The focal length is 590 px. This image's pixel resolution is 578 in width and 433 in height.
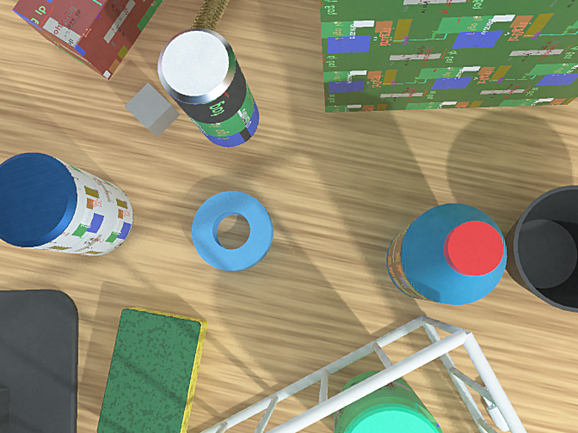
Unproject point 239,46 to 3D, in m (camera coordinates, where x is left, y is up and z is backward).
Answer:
(0.045, 0.153, -0.535)

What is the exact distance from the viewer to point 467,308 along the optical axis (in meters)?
0.493

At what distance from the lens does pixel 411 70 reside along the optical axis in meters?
0.419

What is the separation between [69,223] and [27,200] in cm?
3.2

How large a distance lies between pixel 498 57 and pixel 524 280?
15.7 centimetres

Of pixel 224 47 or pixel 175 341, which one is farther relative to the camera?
pixel 175 341

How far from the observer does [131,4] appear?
0.503 metres

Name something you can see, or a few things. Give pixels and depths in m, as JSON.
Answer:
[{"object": "sponge", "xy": [152, 373], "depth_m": 0.475}]

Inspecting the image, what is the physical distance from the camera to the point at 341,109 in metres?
0.512

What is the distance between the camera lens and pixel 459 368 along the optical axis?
1.600 ft

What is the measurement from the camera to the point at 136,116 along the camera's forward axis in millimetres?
504

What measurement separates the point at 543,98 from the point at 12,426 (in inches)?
20.55

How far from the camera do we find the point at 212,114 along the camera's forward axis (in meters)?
0.423

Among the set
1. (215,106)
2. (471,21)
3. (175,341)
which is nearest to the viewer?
(471,21)

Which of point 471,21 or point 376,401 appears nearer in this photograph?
point 471,21

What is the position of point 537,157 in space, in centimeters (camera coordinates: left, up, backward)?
(-21.4, 5.1, -50.3)

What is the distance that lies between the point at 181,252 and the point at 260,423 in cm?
18.2

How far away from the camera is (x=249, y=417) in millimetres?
496
